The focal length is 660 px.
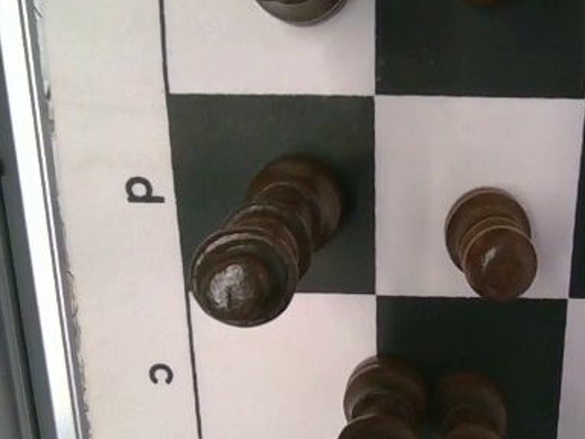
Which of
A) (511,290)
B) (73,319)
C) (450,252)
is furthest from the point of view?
(73,319)

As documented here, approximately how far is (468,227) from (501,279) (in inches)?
0.58

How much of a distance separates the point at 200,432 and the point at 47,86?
0.236 ft

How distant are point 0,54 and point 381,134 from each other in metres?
0.080

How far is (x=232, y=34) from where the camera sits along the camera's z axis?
0.120 m

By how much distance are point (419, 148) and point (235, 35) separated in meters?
0.037

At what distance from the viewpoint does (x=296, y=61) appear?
0.119 meters

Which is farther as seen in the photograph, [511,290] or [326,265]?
[326,265]

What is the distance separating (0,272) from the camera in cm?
15.3

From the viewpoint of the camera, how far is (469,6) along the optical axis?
0.365 feet

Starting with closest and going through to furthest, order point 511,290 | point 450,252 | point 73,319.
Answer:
1. point 511,290
2. point 450,252
3. point 73,319

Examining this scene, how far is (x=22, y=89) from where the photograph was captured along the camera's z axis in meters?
0.144

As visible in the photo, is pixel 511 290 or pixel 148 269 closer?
pixel 511 290

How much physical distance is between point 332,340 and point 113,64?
6.4 centimetres

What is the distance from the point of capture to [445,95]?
115 mm

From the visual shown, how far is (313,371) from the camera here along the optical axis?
13.0 centimetres

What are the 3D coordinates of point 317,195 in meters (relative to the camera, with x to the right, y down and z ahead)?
(0.005, -0.004, 0.111)

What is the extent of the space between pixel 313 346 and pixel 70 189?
0.054 m

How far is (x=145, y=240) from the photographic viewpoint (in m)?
0.130

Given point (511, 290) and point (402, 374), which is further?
point (402, 374)

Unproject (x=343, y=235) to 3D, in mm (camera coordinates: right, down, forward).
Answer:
(10, 3, 123)

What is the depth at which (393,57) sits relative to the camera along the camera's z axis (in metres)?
0.115

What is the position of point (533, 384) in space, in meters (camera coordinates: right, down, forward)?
(0.048, 0.033, 0.122)
